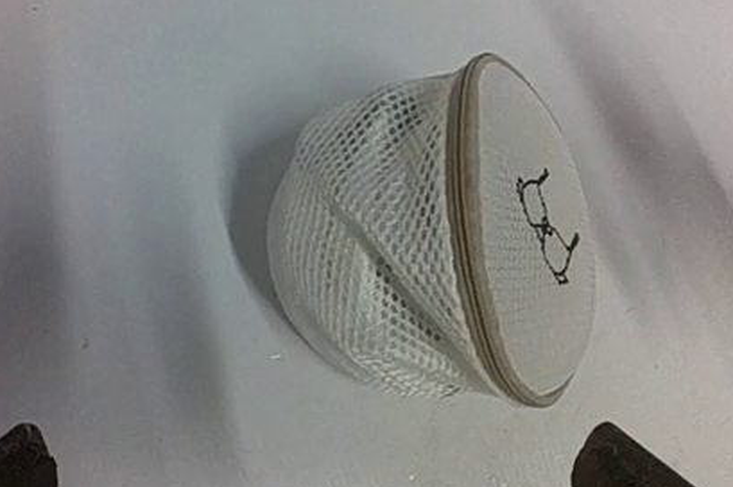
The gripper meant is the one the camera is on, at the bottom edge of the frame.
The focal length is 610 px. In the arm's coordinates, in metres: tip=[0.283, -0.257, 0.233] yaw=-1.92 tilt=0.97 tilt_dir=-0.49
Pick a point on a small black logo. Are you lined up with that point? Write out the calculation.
Small black logo: at (558, 251)
Spot straight below the gripper: (232, 471)
Offset right in the image ≈ 0.141 m
Offset up in the image ≈ 0.095 m
Image right, in the arm's axes = (cos(yaw), sin(yaw)) = (cos(-1.92), sin(-1.92)) = (-0.342, -0.940)
Image up, in the arm's axes = (-sin(yaw), cos(yaw)) = (0.940, -0.342)
Move = offset right * image right + offset up * image up = 0.141 * (-0.342, -0.940) + 0.095 * (0.940, -0.342) = (0.041, -0.165) m
Goal = tip + move = (0.283, -0.257) + (0.041, -0.165) = (0.324, -0.422) m
Length of the move = sqrt(0.041^2 + (-0.165)^2) = 0.170 m
Lined up (within 0.02 m)? 0.170 >= 0.02, so no
